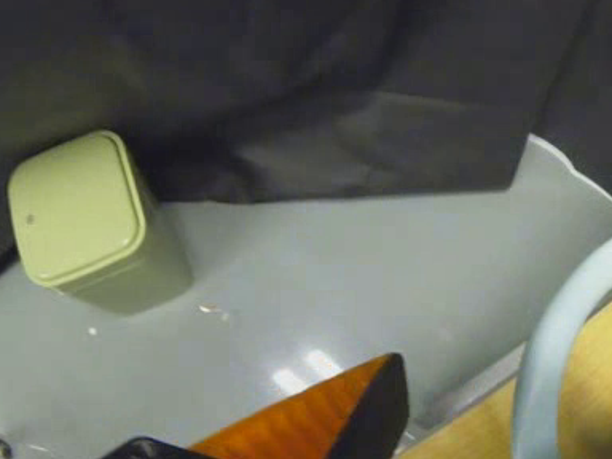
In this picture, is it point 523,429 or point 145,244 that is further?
point 145,244

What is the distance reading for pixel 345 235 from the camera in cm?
87.6

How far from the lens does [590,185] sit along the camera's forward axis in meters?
0.885

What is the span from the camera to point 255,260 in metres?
0.869

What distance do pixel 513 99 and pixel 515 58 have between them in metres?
0.092

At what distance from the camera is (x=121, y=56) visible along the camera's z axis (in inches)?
18.88

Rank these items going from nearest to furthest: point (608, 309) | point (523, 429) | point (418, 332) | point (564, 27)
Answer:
point (523, 429) → point (608, 309) → point (564, 27) → point (418, 332)

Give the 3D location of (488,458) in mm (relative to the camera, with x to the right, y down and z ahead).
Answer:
(53, 92, 154)

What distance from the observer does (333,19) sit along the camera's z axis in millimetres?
521

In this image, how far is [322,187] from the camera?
84.4 cm

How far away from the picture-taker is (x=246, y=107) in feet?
2.060

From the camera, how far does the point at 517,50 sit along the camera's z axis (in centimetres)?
62.4

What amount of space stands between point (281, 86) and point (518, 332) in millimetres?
581

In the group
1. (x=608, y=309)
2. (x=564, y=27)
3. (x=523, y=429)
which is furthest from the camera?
(x=564, y=27)

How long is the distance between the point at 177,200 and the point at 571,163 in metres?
0.761

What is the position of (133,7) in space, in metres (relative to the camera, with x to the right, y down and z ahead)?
(-0.179, -0.208, 0.413)

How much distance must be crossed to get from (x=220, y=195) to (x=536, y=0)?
1.970ft

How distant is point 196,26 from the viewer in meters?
0.467

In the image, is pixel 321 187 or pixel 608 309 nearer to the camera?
pixel 608 309

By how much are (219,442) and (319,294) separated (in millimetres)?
743

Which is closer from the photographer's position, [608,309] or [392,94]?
[608,309]

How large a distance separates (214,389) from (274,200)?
371mm

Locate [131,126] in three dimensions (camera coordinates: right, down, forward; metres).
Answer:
(-0.238, -0.134, 0.632)
